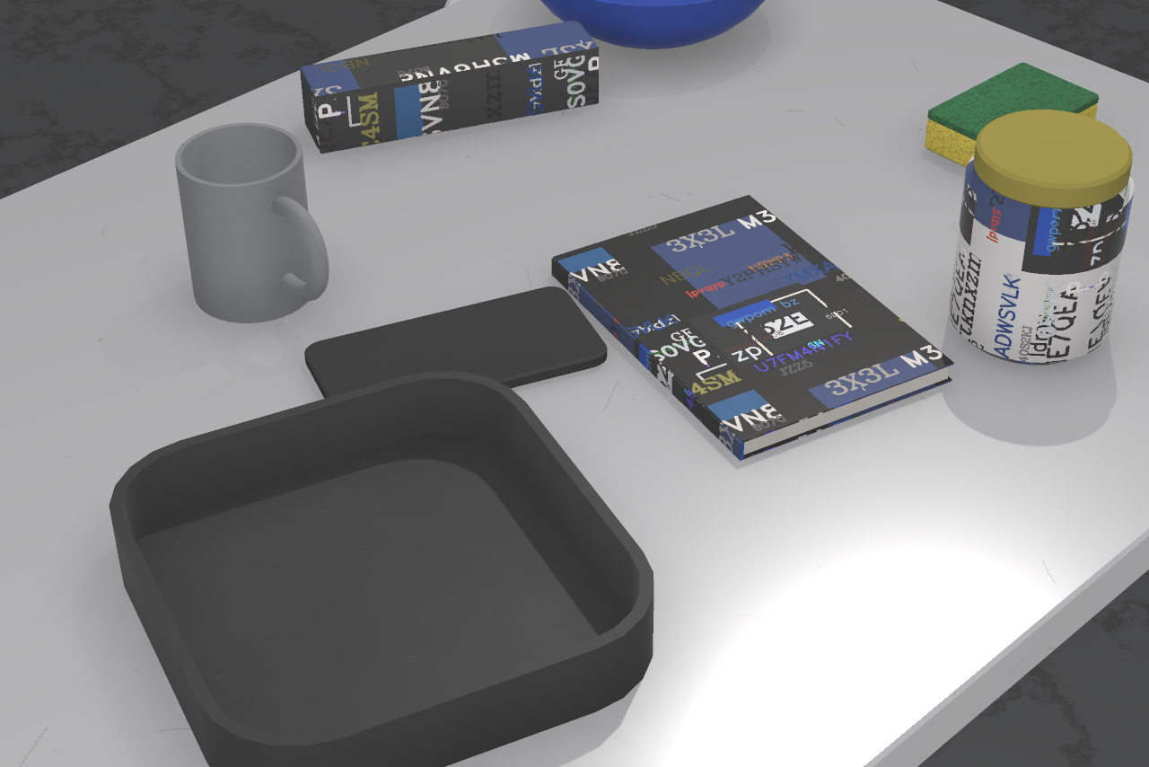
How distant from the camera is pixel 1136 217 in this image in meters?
1.219

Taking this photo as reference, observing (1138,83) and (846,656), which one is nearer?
(846,656)

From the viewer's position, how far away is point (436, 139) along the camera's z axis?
1299 mm

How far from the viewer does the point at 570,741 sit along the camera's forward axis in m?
0.887

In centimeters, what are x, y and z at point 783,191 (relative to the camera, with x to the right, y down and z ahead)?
(12.5, -11.5, 124.6)

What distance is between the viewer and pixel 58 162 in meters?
2.938

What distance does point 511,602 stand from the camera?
95.3cm

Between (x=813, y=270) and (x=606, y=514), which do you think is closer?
(x=606, y=514)

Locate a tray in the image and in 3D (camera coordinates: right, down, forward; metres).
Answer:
(381, 578), at (-0.090, 0.091, 0.967)

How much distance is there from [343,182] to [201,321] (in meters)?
0.160

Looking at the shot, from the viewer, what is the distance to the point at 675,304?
113.0cm

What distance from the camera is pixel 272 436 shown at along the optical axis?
1012 millimetres

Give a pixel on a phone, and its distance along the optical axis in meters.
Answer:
(466, 344), 1.108 meters

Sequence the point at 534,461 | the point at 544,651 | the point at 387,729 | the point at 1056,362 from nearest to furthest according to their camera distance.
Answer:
the point at 387,729 < the point at 544,651 < the point at 534,461 < the point at 1056,362

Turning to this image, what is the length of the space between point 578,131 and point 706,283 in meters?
0.203

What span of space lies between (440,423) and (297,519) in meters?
0.094

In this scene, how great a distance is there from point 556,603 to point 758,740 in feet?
0.397

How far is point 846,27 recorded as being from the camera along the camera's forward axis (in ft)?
4.651

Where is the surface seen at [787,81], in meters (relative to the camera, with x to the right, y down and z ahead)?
(0.140, -0.198, 1.357)
